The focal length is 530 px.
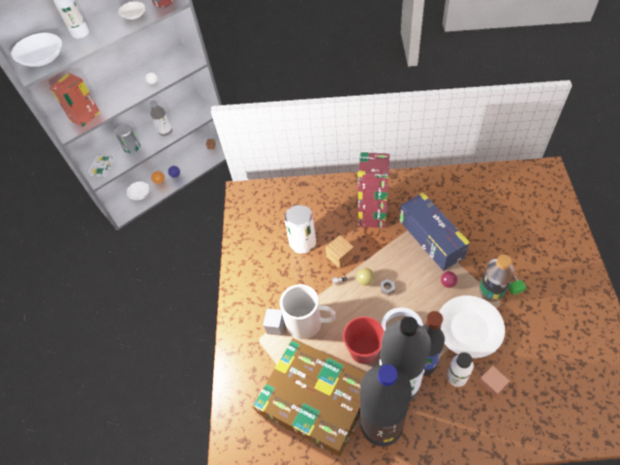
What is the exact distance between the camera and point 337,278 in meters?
1.282

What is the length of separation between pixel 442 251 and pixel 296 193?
1.436 ft

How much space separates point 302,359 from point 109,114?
55.04 inches

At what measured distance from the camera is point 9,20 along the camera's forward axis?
1810 millimetres

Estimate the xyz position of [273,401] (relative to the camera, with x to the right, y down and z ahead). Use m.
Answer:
(-0.073, 0.344, 1.090)

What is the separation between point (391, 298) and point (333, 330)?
0.159 m

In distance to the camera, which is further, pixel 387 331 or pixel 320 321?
pixel 320 321

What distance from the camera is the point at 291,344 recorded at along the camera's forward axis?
115.5 cm

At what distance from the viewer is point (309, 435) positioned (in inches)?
41.19

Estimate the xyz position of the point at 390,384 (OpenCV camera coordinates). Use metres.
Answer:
(0.128, 0.241, 0.839)

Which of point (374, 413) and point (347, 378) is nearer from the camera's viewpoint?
point (374, 413)

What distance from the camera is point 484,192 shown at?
4.619 feet

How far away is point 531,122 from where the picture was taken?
4.882 feet

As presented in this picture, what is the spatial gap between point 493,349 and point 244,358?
55.2 cm

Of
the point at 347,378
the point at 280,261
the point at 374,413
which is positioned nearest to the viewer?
the point at 374,413

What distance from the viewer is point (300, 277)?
4.294ft

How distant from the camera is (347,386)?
3.587 feet

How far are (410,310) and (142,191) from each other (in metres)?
1.722

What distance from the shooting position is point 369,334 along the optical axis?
1.185 metres

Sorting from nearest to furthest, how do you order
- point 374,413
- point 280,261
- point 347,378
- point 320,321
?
point 374,413, point 347,378, point 320,321, point 280,261

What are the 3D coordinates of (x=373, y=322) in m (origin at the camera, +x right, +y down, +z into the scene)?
(0.137, 0.194, 1.143)

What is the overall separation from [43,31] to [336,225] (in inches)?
51.25
